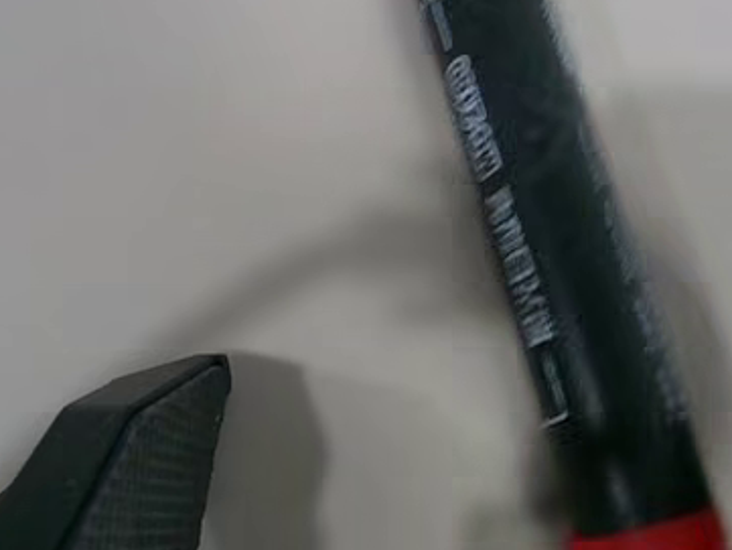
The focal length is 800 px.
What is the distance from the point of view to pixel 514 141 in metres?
0.10

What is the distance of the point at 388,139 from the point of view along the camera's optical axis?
0.12 metres

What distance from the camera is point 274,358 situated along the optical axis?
0.11m

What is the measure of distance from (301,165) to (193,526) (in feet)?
0.17

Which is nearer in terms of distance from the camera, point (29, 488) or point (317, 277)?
point (29, 488)

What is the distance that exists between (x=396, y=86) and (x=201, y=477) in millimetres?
61

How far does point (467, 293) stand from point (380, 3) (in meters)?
0.04

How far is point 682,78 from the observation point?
115mm

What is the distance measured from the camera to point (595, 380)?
0.308 ft

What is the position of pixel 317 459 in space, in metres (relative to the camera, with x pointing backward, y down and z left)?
(-0.107, 0.025, 0.006)

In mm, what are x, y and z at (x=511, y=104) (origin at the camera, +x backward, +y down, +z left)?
(-100, -21, -18)

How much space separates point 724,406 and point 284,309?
6.3 centimetres

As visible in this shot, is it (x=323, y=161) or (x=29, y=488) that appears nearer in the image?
(x=29, y=488)

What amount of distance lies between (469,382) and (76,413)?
0.169ft

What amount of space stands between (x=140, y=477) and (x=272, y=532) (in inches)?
1.30

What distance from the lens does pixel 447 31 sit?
0.10 metres

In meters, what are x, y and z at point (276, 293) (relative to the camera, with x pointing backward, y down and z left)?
(-0.112, 0.003, 0.012)

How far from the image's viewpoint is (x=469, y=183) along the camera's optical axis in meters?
0.11

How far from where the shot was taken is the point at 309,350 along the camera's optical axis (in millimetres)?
111

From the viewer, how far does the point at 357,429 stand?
108 mm
